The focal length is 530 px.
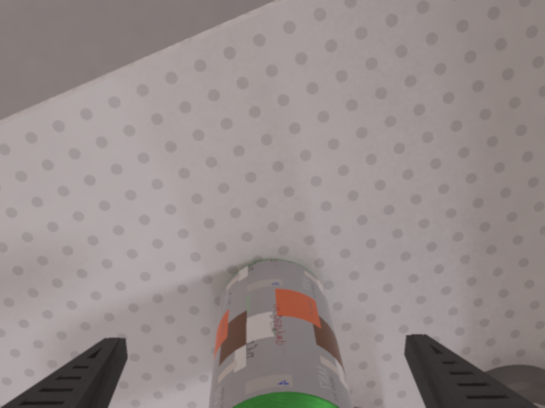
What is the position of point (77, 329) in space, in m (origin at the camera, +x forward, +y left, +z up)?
(0.332, 0.122, -0.078)

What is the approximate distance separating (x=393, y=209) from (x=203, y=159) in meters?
0.113

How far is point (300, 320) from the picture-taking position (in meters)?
0.258

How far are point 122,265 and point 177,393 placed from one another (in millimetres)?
99

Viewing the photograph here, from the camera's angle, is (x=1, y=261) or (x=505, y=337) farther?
(x=505, y=337)

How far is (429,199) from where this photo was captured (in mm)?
308

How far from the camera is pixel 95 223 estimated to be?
1.006 feet

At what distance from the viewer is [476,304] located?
33.6 centimetres

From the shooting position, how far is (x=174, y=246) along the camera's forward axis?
12.35 inches

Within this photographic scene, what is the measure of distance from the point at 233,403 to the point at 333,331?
0.080m

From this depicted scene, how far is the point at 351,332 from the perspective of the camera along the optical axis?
1.116 feet

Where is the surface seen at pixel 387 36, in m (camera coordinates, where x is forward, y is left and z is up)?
(0.274, -0.060, 0.087)

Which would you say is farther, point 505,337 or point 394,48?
point 505,337

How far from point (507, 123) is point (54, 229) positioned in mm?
263

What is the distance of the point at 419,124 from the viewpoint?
29.2 cm

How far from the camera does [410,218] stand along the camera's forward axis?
31.2cm

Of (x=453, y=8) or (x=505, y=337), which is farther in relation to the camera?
(x=505, y=337)
